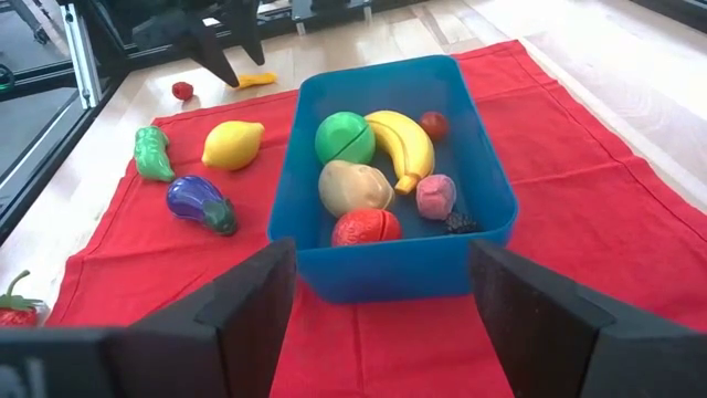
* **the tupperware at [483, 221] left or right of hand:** right
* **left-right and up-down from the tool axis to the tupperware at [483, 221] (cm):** right by 7.3; down by 4.0
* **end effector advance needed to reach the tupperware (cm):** 11.4
